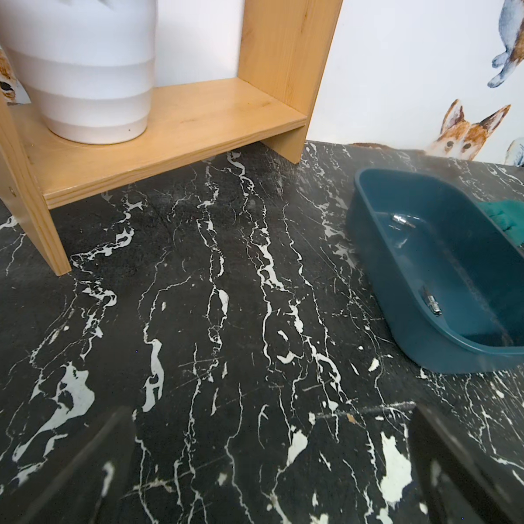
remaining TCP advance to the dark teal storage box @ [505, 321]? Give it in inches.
It's 7.4in.
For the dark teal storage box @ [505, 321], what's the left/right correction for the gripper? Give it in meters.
I'd say 0.250m right.
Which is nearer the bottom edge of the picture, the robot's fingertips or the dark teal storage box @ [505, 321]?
The robot's fingertips are closer to the bottom edge than the dark teal storage box @ [505, 321].
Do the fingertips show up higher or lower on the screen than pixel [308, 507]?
The fingertips are higher in the photo.
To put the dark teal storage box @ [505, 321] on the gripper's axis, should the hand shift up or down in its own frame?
You'd move down.
